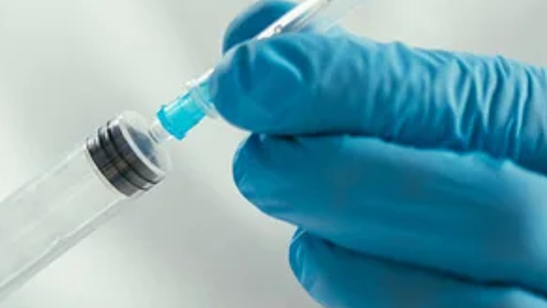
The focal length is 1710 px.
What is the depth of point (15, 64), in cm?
38.4
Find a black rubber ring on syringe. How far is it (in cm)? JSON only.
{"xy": [121, 160], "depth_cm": 31.1}
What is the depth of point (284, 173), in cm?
29.6
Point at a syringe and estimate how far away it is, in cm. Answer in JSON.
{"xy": [79, 196], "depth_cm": 31.8}
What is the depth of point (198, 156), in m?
0.379
